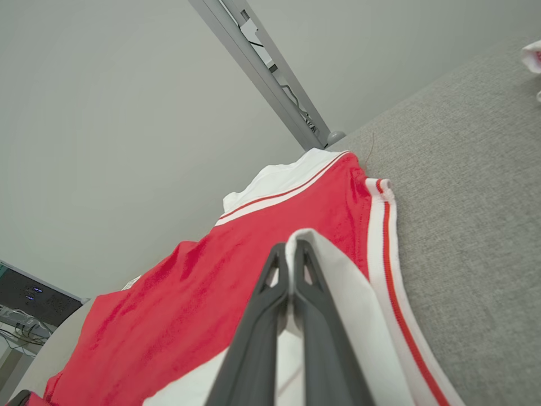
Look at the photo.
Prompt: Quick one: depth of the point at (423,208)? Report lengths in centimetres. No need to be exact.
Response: About 15 centimetres.

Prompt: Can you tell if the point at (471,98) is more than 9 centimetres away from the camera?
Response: yes

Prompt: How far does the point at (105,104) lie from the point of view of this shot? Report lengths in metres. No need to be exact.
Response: It's 0.54 metres away.

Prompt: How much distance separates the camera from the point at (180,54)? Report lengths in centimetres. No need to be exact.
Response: About 48 centimetres from the camera.

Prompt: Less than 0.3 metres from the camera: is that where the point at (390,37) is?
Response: no

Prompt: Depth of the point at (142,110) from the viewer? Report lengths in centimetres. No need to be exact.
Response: Close to 55 centimetres.

